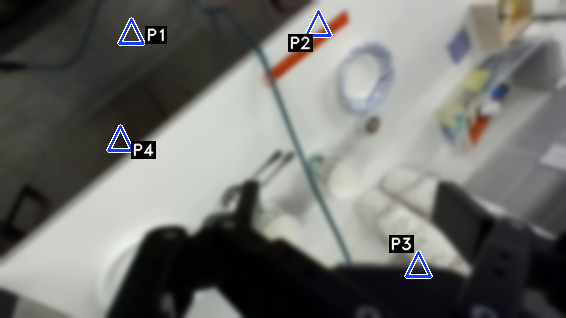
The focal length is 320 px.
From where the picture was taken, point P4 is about 773 mm away.
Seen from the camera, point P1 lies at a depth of 1230 mm.
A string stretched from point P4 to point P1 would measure 661 mm.
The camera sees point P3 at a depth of 702 mm.
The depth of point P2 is 633 mm.
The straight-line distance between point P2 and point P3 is 547 mm.
